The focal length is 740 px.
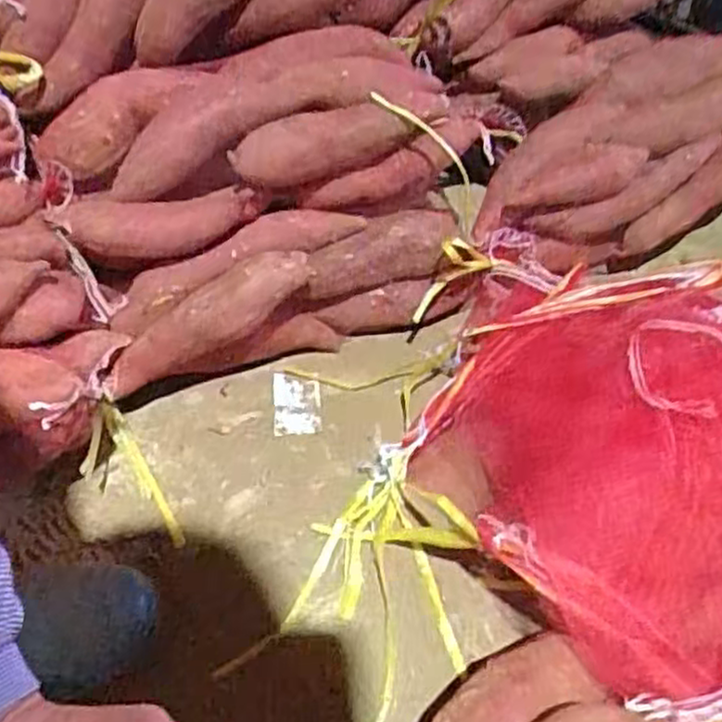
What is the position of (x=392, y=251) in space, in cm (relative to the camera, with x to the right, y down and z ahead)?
(2.6, -9.1, 62.0)

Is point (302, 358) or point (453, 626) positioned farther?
point (302, 358)

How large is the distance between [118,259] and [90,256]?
25 mm

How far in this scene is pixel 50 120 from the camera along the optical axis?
0.563m

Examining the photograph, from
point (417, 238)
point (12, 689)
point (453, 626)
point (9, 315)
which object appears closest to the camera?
point (12, 689)

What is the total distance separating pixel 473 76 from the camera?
29.11 inches

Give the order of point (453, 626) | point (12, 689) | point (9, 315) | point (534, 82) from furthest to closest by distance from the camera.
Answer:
point (534, 82) > point (9, 315) > point (453, 626) > point (12, 689)

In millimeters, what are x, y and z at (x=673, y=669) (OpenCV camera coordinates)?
(172, 170, 412)

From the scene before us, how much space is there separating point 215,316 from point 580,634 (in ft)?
1.070

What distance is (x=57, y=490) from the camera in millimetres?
561

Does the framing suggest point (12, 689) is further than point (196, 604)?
No

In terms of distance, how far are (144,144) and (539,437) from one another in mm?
352

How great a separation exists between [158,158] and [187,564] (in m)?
0.294

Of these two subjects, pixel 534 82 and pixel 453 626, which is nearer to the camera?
pixel 453 626

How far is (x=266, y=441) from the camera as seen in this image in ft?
1.974

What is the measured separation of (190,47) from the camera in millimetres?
593

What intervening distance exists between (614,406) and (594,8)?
0.491m

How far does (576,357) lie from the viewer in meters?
0.529

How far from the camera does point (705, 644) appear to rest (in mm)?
429

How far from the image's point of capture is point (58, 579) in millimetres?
500

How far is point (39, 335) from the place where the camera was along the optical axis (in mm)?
563

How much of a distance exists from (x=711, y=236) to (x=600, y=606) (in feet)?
1.614

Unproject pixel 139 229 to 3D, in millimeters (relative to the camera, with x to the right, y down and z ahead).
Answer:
(-170, -101, 569)
